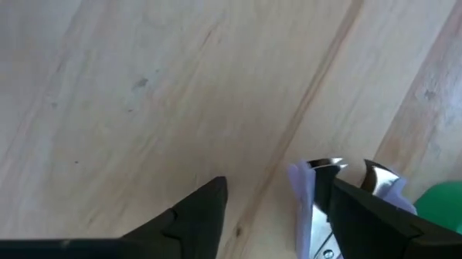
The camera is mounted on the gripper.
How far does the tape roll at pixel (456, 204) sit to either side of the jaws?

Around 3.3 in right.

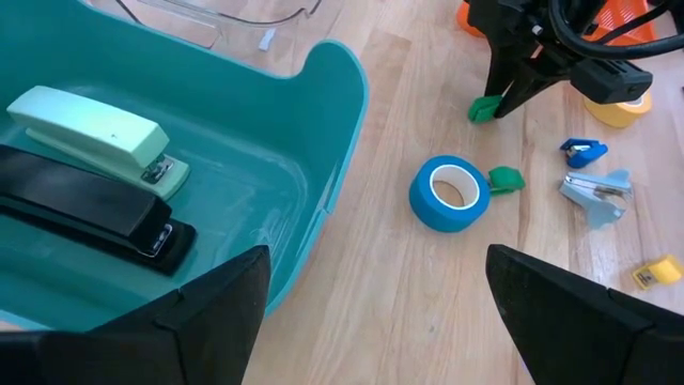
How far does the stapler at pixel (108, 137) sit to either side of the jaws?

Around 6.3 in left.

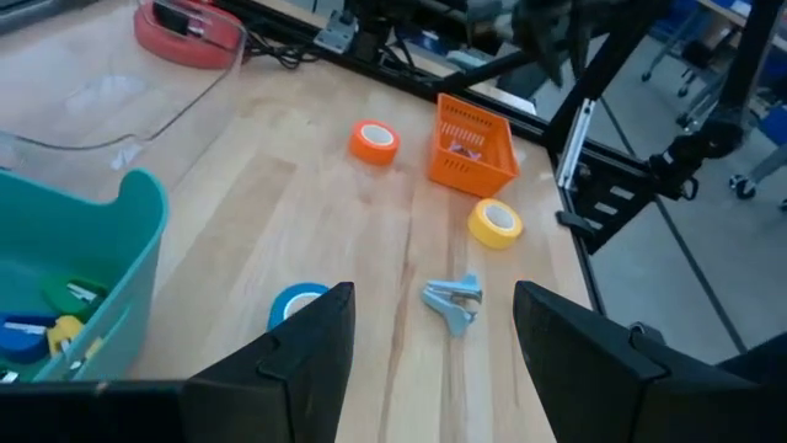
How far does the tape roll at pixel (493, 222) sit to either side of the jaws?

Around 4.0 in right.

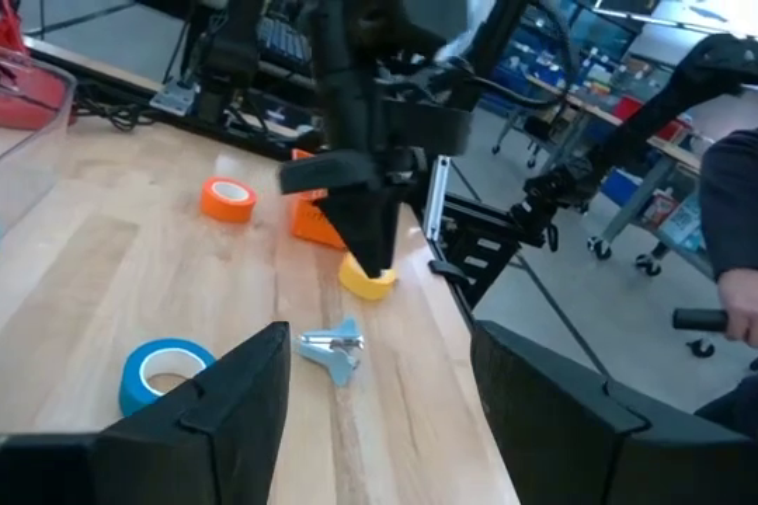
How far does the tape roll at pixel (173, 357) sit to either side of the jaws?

Around 4.8 in left.

